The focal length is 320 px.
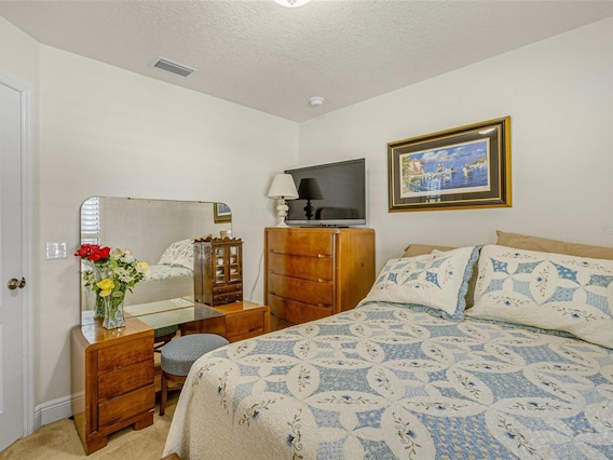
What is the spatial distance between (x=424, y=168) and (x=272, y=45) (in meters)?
1.54

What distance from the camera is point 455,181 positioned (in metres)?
2.53

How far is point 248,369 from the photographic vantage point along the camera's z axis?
116 cm

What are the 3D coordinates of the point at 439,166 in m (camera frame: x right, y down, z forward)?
(1.08, -0.51, 2.61)

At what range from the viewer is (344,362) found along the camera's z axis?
123 cm

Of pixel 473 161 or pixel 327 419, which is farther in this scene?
pixel 473 161

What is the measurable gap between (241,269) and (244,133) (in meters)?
1.43

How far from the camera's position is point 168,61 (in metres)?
2.32

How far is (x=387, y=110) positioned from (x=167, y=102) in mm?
1981

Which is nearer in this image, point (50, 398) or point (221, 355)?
point (221, 355)

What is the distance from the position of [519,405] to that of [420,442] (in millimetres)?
379

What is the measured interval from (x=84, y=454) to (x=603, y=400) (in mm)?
2438

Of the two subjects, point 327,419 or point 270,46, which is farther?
point 270,46

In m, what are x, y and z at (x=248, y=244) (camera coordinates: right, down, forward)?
(-0.62, 0.15, 3.32)

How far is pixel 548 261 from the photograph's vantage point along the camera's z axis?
1712 mm

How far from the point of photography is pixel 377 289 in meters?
2.16

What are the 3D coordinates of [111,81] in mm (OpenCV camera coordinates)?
(-1513, -1151, 2393)

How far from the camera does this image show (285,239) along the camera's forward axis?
3.13m

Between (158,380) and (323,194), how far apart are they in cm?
221

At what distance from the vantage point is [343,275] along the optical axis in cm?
273

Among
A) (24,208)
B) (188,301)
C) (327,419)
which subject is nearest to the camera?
(327,419)

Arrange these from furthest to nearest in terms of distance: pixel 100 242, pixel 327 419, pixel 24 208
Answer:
pixel 100 242 → pixel 24 208 → pixel 327 419

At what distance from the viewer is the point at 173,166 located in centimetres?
273
